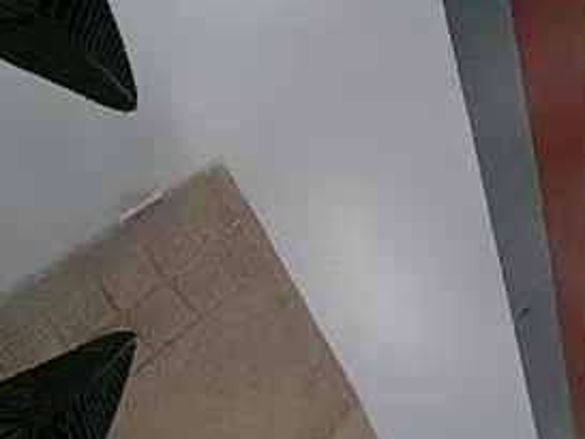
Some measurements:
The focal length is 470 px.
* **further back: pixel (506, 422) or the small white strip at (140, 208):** pixel (506, 422)
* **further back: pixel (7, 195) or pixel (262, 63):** pixel (262, 63)
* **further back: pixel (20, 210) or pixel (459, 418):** pixel (459, 418)
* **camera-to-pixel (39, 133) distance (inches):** 9
